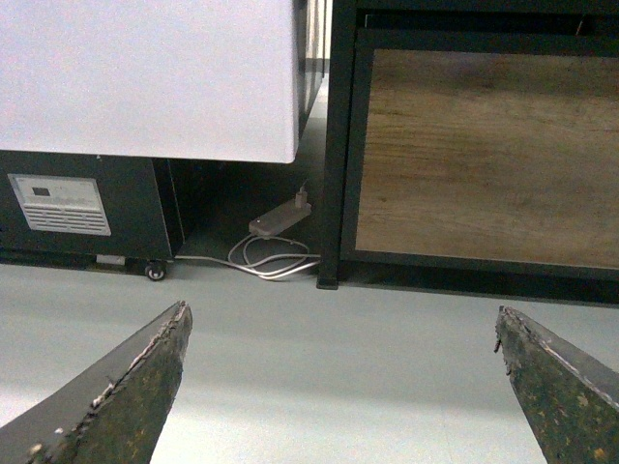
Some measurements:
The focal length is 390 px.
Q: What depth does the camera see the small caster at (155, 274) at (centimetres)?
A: roughly 95.3 centimetres
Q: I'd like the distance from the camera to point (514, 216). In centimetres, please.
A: roughly 79.7 centimetres
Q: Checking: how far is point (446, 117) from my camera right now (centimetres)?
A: roughly 69.1 centimetres
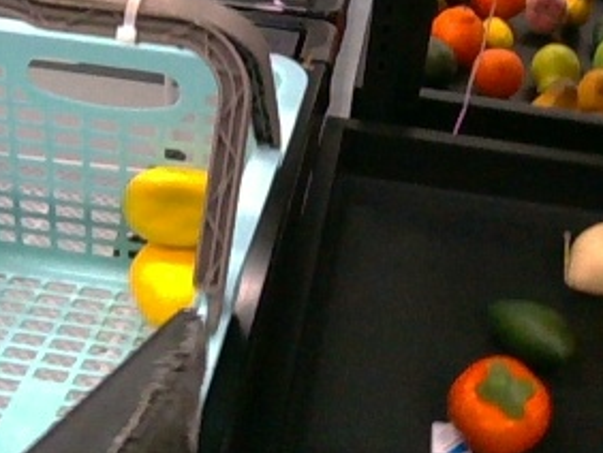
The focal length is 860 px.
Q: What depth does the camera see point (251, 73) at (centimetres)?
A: roughly 36.3 centimetres
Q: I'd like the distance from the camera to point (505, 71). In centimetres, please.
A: roughly 123.1 centimetres
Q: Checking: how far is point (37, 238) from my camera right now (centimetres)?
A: roughly 65.2 centimetres
